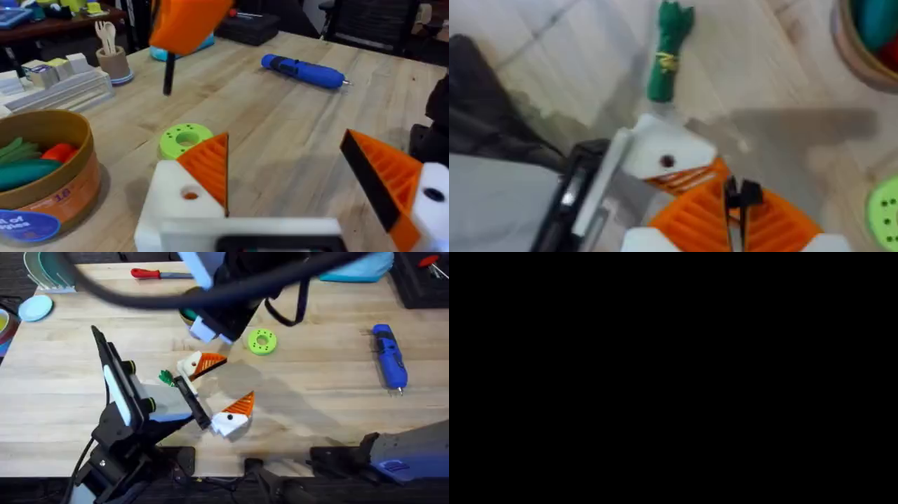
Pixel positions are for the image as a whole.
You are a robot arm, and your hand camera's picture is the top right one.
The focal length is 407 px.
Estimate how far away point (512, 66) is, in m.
0.431
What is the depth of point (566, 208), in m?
0.244
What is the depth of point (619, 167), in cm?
25.1
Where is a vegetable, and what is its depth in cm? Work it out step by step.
Pixel: (667, 48)
Opposite edges: (663, 102), (677, 2)
Apparent span = sqrt((677 - 663)^2 + (102 - 2)^2) = 101 px
Actual span: about 9.7 cm
Depth = focal length * actual span / apparent span = 407 * 9.7 / 101 = 39.1 cm
